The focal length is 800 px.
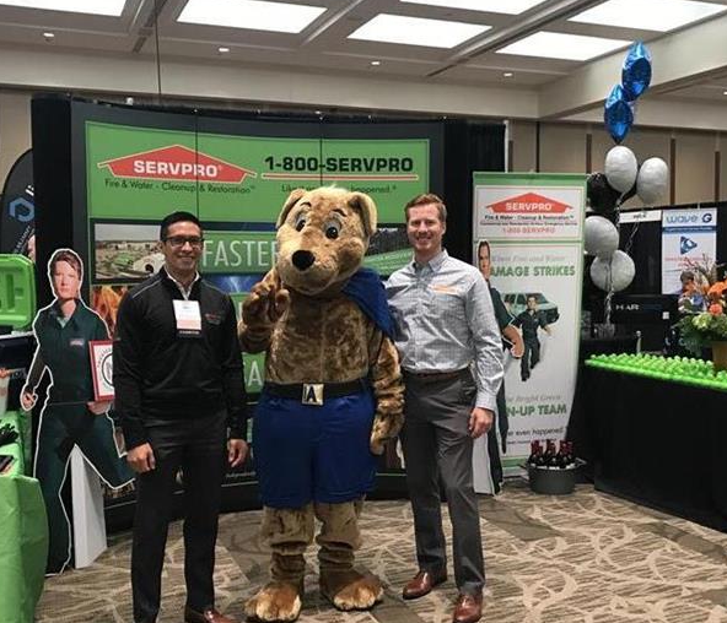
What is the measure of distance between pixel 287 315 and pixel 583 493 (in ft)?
8.68

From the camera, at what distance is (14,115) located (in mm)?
9644

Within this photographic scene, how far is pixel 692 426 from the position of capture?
4.22 meters

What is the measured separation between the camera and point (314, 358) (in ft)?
9.59

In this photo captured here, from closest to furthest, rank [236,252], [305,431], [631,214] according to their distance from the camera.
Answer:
[305,431] → [236,252] → [631,214]

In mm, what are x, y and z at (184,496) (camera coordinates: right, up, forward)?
(-632, -653, 2857)

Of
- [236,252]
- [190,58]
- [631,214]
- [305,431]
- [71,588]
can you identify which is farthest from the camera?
[631,214]

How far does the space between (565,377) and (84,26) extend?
6.10 meters

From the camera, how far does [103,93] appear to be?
9.60 meters

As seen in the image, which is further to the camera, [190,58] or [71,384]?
[190,58]

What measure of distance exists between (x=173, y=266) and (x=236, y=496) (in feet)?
7.01

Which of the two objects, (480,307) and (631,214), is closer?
(480,307)

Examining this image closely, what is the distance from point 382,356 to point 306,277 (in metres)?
0.47

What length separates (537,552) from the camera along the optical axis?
378 centimetres

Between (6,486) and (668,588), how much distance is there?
2.59m

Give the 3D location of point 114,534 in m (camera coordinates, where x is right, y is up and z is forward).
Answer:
(-1.26, -1.13, 4.10)

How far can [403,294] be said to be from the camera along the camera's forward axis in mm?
3159

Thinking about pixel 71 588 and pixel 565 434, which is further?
pixel 565 434

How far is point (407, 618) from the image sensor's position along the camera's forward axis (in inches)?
120

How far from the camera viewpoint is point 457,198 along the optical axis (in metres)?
4.63

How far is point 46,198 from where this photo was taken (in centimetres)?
372

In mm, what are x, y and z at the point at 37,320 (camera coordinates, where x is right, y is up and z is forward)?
(-1443, -40, 3561)

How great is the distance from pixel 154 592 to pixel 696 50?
8.08m
